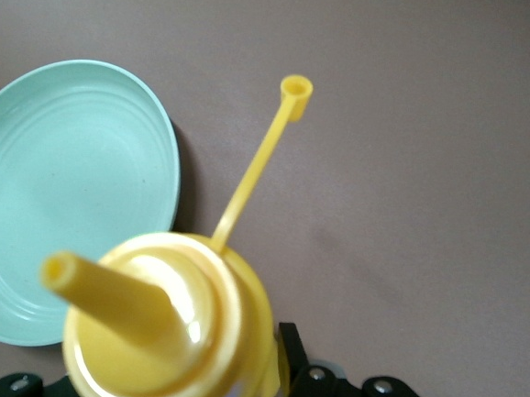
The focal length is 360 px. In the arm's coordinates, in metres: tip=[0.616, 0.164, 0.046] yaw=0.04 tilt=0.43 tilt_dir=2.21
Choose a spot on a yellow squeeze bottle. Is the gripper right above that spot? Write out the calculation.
Yellow squeeze bottle: at (170, 348)
Spot straight below the gripper: (242, 329)
Gap right in the picture ≈ 0.014 m (measured parallel to the ground, though from here the point appears left of the landing spot)
Gap up in the picture ≈ 0.007 m (measured parallel to the ground, though from here the point appears below the landing spot)
Picture right, in the arm's axes = (cos(yaw), sin(yaw)) = (cos(0.04), sin(0.04)) = (0.999, 0.040)
Picture up, in the arm's axes = (-sin(yaw), cos(yaw)) = (-0.040, 0.999)
Move = gap right × picture right + gap up × picture up = 0.014 × (0.999, 0.040) + 0.007 × (-0.040, 0.999) = (0.014, 0.008) m
New position = tip + move = (0.616, 0.164) + (0.014, 0.008) = (0.630, 0.172) m
Distance to move = √(0.014² + 0.008²) = 0.016 m
Lined up (within 0.02 m)? 0.016 < 0.02, so yes
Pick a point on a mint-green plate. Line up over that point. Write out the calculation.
Mint-green plate: at (66, 163)
Spot straight below the gripper: (242, 329)
Gap right in the picture ≈ -0.132 m
Gap up in the picture ≈ 0.118 m
Picture right, in the arm's axes = (cos(yaw), sin(yaw)) = (cos(0.04), sin(0.04)) = (0.999, 0.040)
Picture up, in the arm's axes = (-sin(yaw), cos(yaw)) = (-0.040, 0.999)
Move = gap right × picture right + gap up × picture up = -0.132 × (0.999, 0.040) + 0.118 × (-0.040, 0.999) = (-0.137, 0.113) m
New position = tip + move = (0.616, 0.164) + (-0.137, 0.113) = (0.479, 0.277) m
Distance to move = √((-0.137)² + 0.113²) = 0.178 m
Lined up before moving (within 0.02 m)? 0.178 ≥ 0.02, so no
